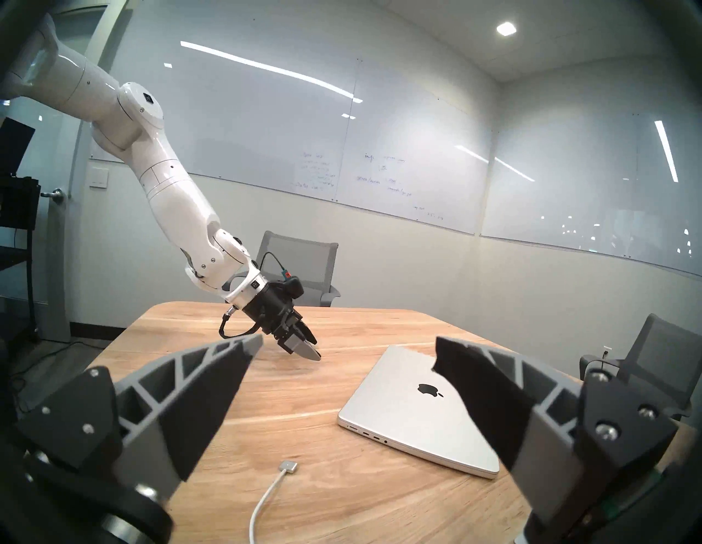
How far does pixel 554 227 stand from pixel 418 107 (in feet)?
5.60

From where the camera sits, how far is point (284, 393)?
1.330 ft

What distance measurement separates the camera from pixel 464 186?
283.6cm

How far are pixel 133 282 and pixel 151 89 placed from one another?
1.31 m

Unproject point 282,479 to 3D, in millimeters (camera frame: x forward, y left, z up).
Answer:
(253, 69, -226)

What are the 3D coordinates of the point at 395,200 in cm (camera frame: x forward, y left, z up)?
(248.4, -45.5, 61.8)

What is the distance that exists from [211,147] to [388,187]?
58.56 inches

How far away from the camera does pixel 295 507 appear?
0.728 ft

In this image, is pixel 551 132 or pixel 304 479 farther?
pixel 551 132

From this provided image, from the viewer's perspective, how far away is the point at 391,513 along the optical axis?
229 mm

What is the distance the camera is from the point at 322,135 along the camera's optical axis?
81.25 inches

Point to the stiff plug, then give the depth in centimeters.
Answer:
(288, 465), 26.7 centimeters

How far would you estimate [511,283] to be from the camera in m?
2.61

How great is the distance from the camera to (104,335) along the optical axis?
1.61m

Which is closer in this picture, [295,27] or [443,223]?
[295,27]

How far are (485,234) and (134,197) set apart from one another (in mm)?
3282

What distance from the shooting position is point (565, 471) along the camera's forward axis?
0.150 ft

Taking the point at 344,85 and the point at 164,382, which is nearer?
the point at 164,382
